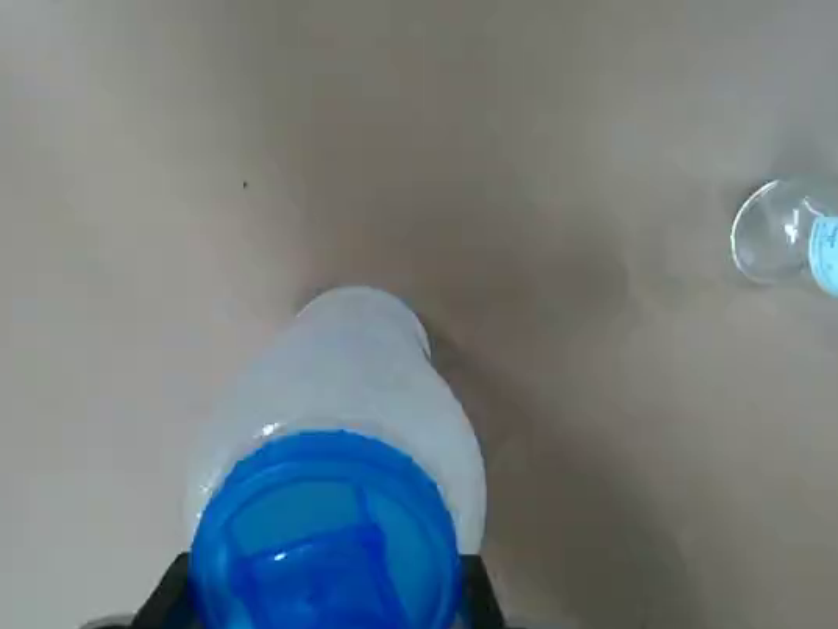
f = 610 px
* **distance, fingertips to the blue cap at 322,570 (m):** 0.032
